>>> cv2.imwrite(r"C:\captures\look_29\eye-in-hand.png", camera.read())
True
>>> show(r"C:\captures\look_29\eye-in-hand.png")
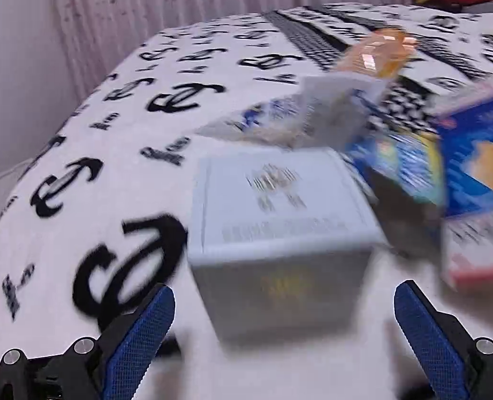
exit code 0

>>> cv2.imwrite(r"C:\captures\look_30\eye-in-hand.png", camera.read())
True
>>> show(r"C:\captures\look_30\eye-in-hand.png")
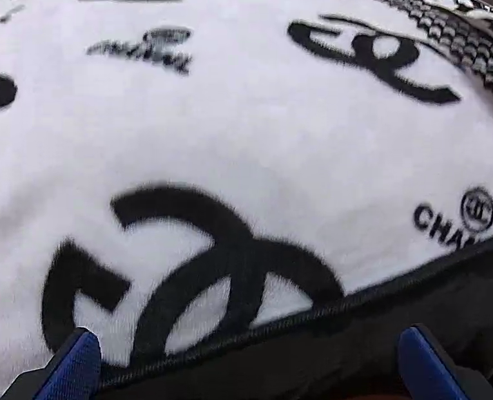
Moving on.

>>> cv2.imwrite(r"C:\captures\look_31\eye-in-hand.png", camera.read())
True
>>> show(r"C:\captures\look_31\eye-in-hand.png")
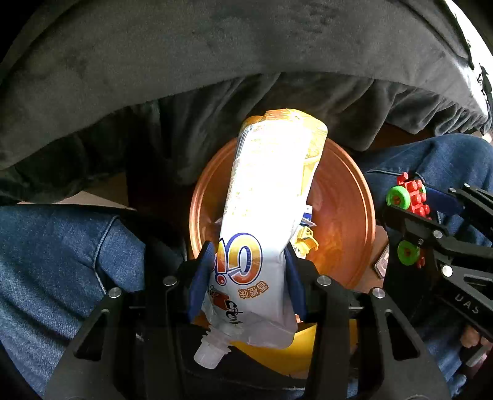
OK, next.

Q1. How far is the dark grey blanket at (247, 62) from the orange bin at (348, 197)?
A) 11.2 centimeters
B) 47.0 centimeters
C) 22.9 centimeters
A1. C

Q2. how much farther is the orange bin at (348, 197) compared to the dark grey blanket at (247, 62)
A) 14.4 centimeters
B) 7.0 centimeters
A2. A

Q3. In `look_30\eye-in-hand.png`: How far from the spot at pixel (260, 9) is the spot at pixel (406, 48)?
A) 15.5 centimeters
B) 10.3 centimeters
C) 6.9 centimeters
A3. B

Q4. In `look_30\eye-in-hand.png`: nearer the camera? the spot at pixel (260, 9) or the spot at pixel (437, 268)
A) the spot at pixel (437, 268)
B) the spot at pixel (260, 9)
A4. A

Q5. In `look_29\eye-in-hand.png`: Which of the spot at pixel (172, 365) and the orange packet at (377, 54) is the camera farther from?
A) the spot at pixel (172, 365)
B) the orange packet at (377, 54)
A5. B

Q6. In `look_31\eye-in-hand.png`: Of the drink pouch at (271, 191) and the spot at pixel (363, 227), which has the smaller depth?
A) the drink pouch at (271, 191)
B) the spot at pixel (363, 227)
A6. A

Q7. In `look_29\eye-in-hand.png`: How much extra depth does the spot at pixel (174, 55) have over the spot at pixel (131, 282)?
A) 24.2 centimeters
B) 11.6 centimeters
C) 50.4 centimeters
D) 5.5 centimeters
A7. C

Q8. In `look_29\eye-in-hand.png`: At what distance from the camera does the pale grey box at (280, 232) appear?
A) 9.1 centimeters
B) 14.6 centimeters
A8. A

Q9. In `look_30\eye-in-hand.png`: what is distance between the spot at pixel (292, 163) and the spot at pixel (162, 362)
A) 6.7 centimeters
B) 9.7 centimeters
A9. B

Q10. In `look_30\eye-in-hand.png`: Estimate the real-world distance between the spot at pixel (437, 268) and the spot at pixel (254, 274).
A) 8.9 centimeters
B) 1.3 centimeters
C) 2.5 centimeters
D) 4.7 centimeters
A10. A

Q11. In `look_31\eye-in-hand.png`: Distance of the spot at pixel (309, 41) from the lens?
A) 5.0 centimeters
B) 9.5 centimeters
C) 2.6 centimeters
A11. B

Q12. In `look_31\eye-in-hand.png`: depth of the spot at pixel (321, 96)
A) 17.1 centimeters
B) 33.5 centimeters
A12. A

